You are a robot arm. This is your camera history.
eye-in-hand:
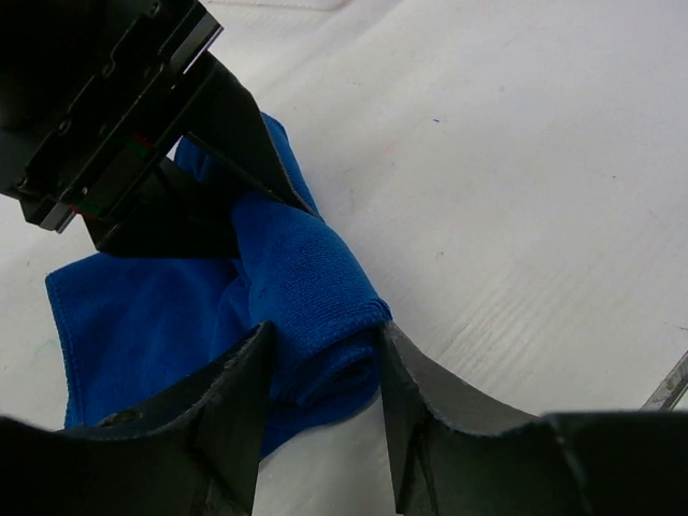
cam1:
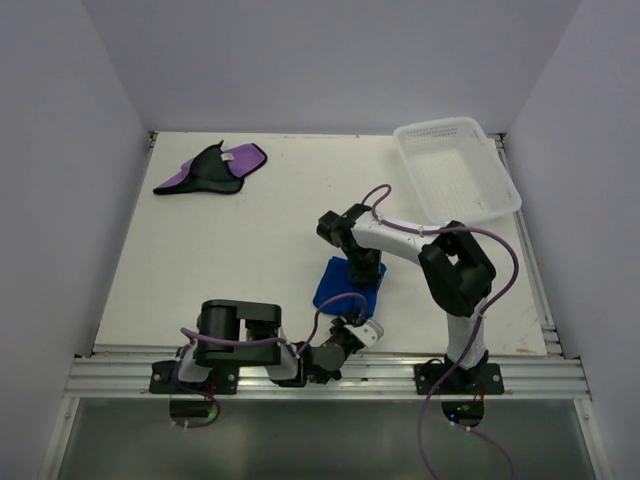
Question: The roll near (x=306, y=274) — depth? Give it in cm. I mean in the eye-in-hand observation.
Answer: 14.3

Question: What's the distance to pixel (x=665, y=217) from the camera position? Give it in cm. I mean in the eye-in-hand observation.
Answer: 17.8

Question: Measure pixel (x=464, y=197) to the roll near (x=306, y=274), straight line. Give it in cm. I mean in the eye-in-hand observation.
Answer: 10.7

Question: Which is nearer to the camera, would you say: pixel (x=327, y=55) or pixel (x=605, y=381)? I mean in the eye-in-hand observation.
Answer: pixel (x=605, y=381)

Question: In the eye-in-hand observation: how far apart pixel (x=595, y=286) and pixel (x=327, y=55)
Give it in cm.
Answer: 25.6

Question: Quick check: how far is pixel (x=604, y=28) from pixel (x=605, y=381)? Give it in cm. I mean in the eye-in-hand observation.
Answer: 22.1

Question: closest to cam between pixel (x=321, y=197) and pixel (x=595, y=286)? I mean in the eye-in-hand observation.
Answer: pixel (x=595, y=286)

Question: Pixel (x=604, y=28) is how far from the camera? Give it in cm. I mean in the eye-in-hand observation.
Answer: 25.3

